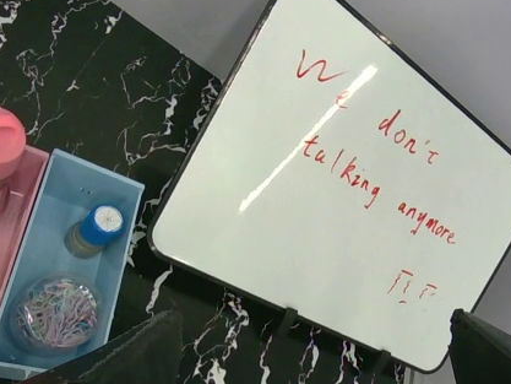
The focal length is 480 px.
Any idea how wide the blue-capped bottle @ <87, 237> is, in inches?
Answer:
1.1
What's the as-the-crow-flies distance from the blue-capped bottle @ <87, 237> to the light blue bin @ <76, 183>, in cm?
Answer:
4.8
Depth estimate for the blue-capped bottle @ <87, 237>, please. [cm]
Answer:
40.4
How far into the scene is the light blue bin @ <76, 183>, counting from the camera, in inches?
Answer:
16.1
